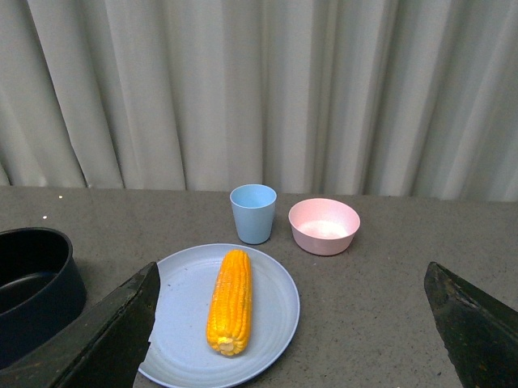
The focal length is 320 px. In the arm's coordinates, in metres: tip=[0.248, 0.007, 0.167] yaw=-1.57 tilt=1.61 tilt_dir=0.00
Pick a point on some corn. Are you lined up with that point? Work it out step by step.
Corn: pixel (229, 322)
Going straight down, the gripper lands: below the image
Error right in the image ≈ -0.047 m
Error up in the image ≈ 0.174 m
Image right, in the arm's axes = (cos(yaw), sin(yaw)) = (cos(-1.57), sin(-1.57)) = (0.001, -1.000)
Image up, in the arm's axes = (-sin(yaw), cos(yaw)) = (1.000, 0.001)
Move = error right * image right + error up * image up = -0.047 * (0.001, -1.000) + 0.174 * (1.000, 0.001) = (0.174, 0.047) m
Goal = tip + move = (0.248, 0.007) + (0.174, 0.047) = (0.422, 0.054) m
Distance to move = sqrt(0.174^2 + 0.047^2) = 0.180 m
Lined up (within 0.02 m)? 0.180 >= 0.02, so no
